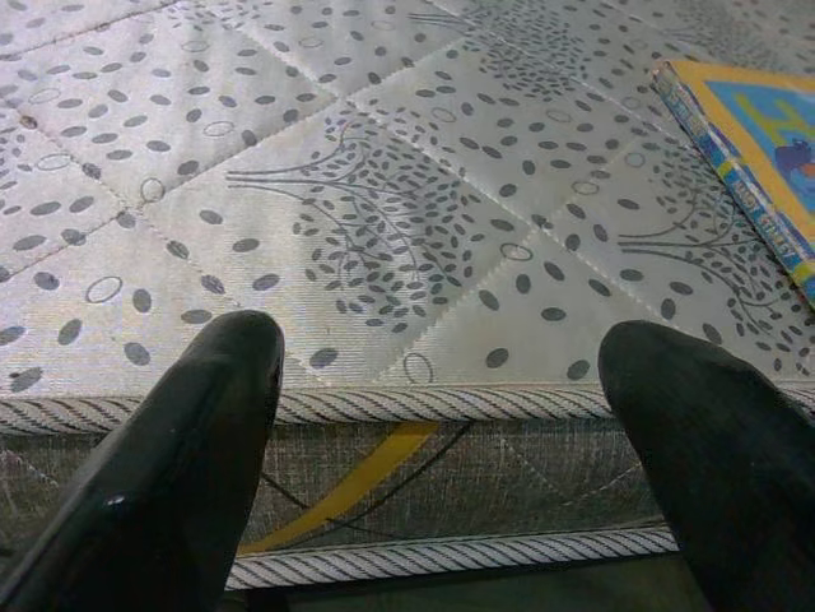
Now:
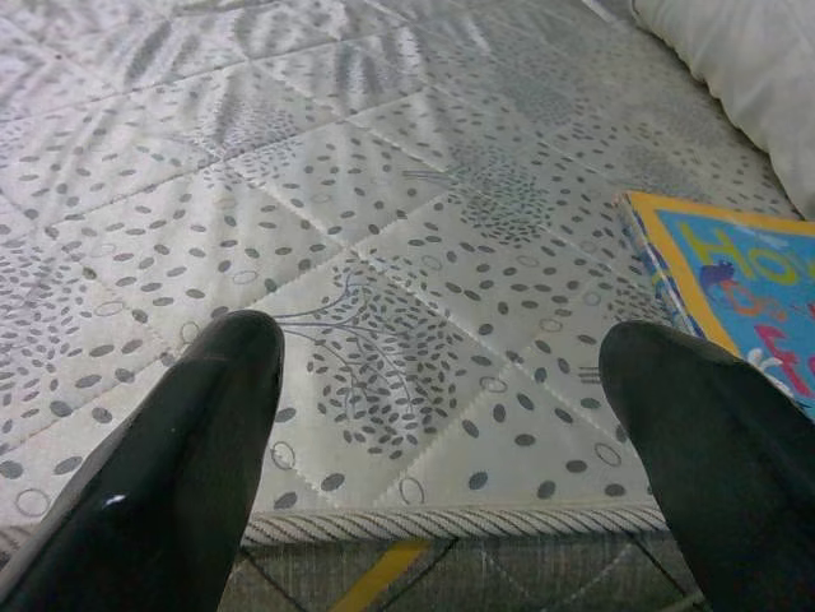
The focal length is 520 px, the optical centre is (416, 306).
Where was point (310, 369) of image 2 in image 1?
[296, 230]
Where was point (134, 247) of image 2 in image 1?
[83, 93]
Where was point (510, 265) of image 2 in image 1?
[537, 120]
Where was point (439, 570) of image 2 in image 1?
[450, 457]
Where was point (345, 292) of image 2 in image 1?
[340, 147]
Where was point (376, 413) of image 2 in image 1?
[375, 281]
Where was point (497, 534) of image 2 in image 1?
[519, 417]
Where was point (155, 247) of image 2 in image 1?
[110, 94]
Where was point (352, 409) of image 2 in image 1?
[346, 276]
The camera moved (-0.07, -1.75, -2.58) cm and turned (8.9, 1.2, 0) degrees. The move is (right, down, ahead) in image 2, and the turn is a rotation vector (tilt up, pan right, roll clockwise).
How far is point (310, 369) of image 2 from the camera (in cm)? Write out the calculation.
Match in image 1: (296, 230)
Lens distortion: small
With the camera's turn undone = (296, 230) rotated by (-8.9, -1.2, 0) degrees = (286, 311)
Parallax in y = 311 − 369 = -58 px
Pixels from centre = 311 − 306 = 5 px
Depth = (focal length × move down − pixels from centre × move ahead) / parallax = (520 × (-1.75) − 5 × (-2.58)) / (-58) = (-910 − (-12.9)) / (-58) = -897.1 / (-58) = 15.5 cm
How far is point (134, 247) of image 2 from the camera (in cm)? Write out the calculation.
Match in image 1: (83, 93)
Lens distortion: small
With the camera's turn undone = (83, 93) rotated by (-8.9, -1.2, 0) degrees = (84, 180)
Parallax in y = 180 − 247 = -67 px
Pixels from centre = 180 − 306 = -126 px
Depth = (focal length × move down − pixels from centre × move ahead) / parallax = (520 × (-1.75) − (-126) × (-2.58)) / (-67) = (-910 − 325.08) / (-67) = -1235.08 / (-67) = 18.4 cm
